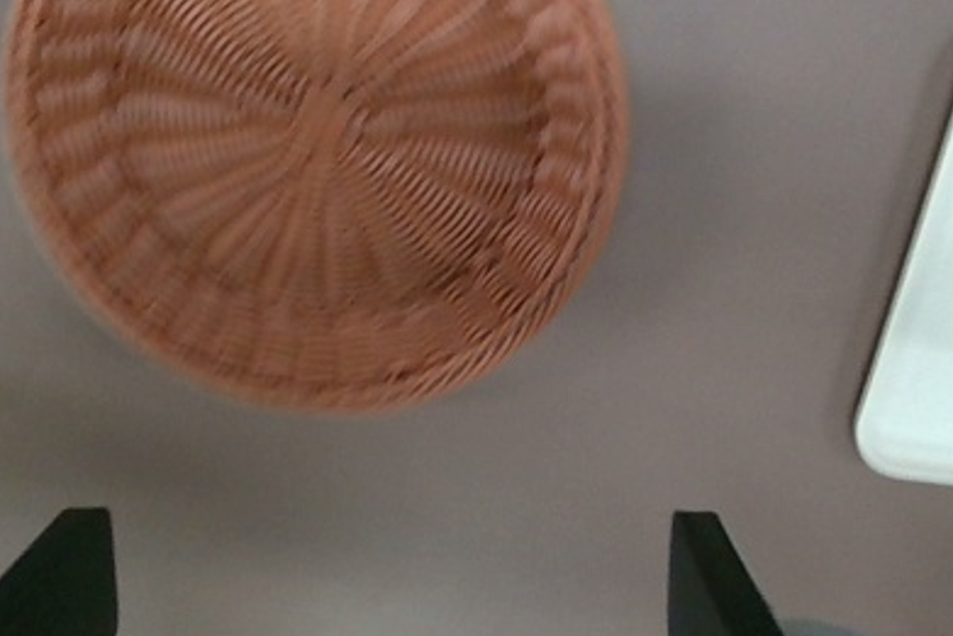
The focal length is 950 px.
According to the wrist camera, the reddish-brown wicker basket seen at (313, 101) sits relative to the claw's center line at 0.060 m up.
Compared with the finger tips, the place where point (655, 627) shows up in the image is lower.
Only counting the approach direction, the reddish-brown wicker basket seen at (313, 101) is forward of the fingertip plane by 0.335 m.
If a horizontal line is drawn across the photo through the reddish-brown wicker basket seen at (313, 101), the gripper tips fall below it.
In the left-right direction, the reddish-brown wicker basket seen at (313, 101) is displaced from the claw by 0.066 m left.
